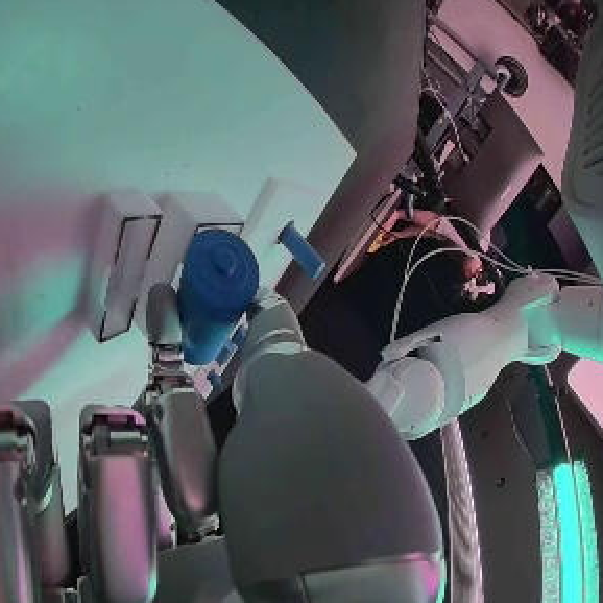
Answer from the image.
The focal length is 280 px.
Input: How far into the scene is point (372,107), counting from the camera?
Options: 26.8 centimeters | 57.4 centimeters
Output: 26.8 centimeters
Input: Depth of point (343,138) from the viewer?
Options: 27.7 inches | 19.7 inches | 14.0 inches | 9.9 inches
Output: 9.9 inches
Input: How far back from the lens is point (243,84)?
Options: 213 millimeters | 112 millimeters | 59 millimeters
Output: 112 millimeters
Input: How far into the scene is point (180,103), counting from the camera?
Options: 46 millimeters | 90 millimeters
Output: 90 millimeters
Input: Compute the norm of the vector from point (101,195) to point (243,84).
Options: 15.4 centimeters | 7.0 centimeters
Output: 7.0 centimeters
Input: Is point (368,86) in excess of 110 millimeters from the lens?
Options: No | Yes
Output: Yes
